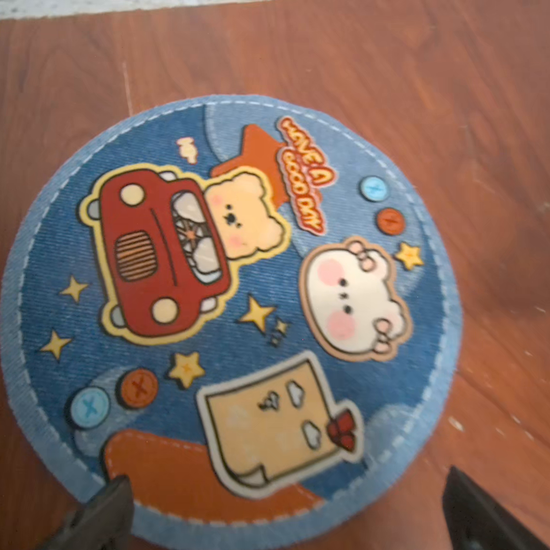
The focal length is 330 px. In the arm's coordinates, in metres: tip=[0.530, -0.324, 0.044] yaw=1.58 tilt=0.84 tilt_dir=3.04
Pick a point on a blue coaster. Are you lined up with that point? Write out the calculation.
Blue coaster: pixel (232, 315)
Spot straight below the gripper: (284, 470)
Gap right in the picture ≈ -0.022 m
Gap up in the picture ≈ 0.053 m
Picture right, in the arm's axes = (cos(yaw), sin(yaw)) = (cos(1.58), sin(1.58)) = (-0.009, 1.000)
Picture up, in the arm's axes = (-sin(yaw), cos(yaw)) = (-1.000, -0.009)
Move = gap right × picture right + gap up × picture up = -0.022 × (-0.009, 1.000) + 0.053 × (-1.000, -0.009) = (-0.053, -0.022) m
New position = tip + move = (0.530, -0.324) + (-0.053, -0.022) = (0.477, -0.346) m
Length of the move = √((-0.053)² + (-0.022)²) = 0.057 m
Lined up (within 0.02 m)? 0.057 ≥ 0.02, so no
